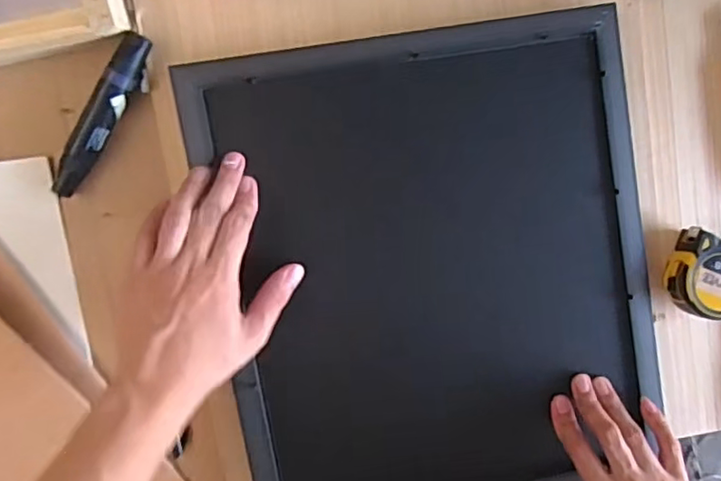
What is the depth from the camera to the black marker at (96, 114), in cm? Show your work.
Opposite edges: (145, 37), (58, 198)
Real span across the line of sight ≈ 13.6 cm
Apparent span = √((145 − 58)² + (198 − 37)²) = 183 px
Focal length ≈ 570 px
Depth = focal length × real span / apparent span = 570 × 13.6 / 183 = 42.4 cm
